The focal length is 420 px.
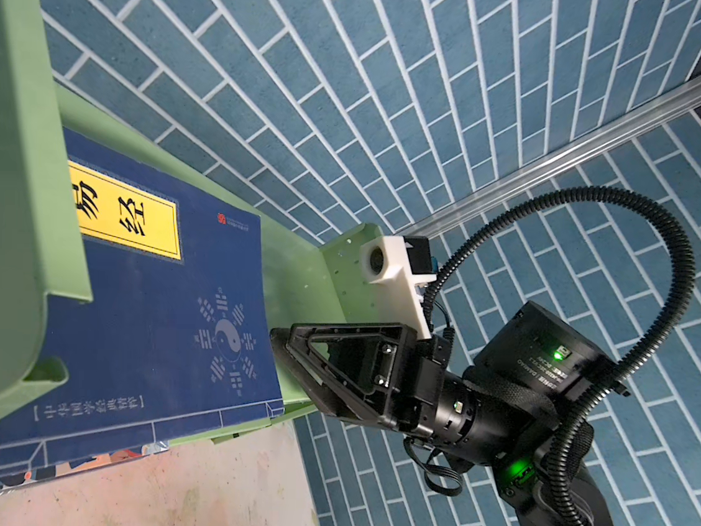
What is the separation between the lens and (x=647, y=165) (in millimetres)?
889

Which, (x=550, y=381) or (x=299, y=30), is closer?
(x=550, y=381)

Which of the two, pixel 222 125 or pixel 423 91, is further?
pixel 423 91

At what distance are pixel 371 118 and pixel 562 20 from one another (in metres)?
0.23

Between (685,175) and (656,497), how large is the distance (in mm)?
481

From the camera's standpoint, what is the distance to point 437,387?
0.28 metres

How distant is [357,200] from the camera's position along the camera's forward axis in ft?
2.67

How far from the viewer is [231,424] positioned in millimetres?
199

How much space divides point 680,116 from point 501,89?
37.4 cm

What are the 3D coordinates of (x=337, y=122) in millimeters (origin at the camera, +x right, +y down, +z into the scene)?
(-27, -176, 618)

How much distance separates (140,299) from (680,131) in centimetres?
96.1

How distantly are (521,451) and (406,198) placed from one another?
591 millimetres

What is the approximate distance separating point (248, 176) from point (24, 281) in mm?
575

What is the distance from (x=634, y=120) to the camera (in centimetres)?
89.2

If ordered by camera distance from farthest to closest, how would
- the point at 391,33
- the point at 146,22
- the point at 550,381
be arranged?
the point at 391,33 > the point at 146,22 > the point at 550,381

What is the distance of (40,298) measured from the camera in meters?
0.08

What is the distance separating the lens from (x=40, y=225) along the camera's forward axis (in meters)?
0.08

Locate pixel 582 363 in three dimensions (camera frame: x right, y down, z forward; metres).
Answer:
(0.139, 0.062, 0.306)

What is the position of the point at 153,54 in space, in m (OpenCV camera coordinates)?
(-0.204, -0.200, 0.419)

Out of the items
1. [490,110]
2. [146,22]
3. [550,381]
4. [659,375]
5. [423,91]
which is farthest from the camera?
[659,375]

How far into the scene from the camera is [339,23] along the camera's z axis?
488mm

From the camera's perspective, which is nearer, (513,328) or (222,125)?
(513,328)

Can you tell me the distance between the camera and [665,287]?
82.8 centimetres
